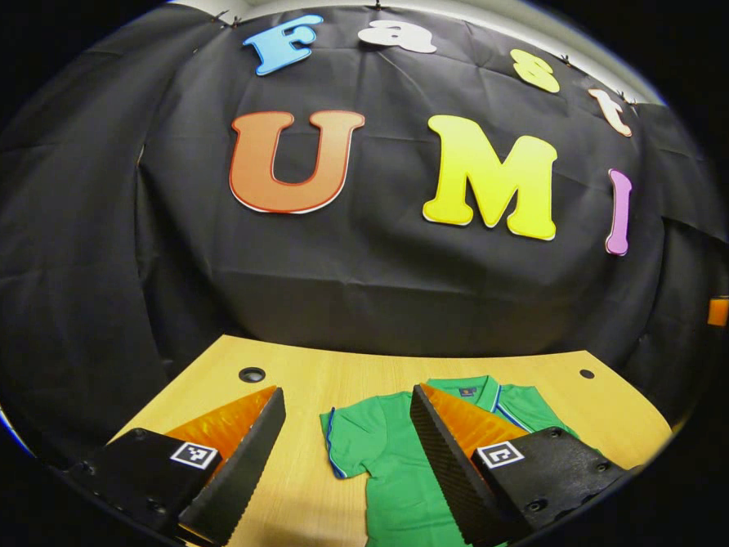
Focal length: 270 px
Range to the surface at (332, 212) in m? Roughly is fine. Number only.
0.51
Range to the surface at (478, 318) in m? Roughly is fine. Number only.
0.55
Range to the surface at (441, 341) in m? Roughly is fine. Number only.
0.56
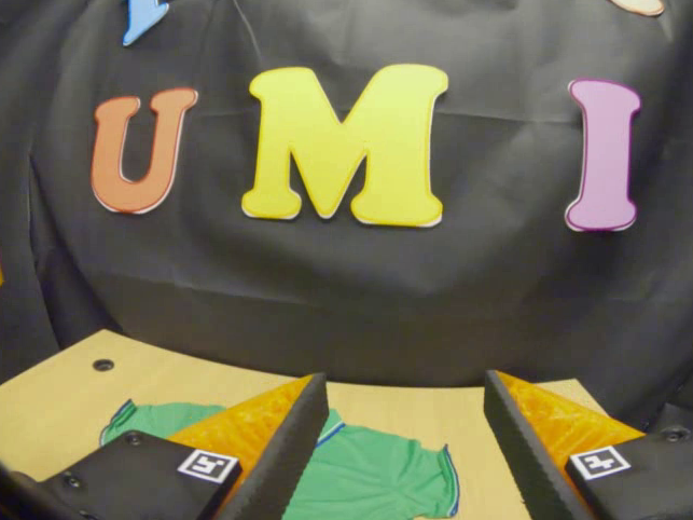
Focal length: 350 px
Range to the surface at (370, 190) in m? Roughly is fine. Number only.
0.54
Range to the surface at (549, 235) in m? Roughly is fine. Number only.
0.50
Range to the surface at (504, 216) in m? Roughly is fine. Number only.
0.51
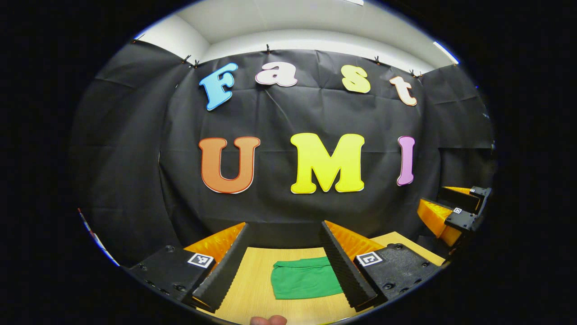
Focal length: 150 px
Range to the surface at (403, 220) in m? Roughly is fine. Number only.
0.58
Range to the surface at (268, 173) in m? Roughly is fine. Number only.
0.61
Range to the surface at (382, 157) in m? Roughly is fine. Number only.
0.59
